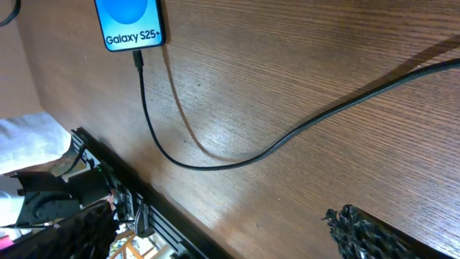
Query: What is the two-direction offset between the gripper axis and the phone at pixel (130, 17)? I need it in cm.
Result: left 11.7 cm / up 7.7 cm
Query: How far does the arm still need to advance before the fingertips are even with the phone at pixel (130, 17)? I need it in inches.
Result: 9.1 in
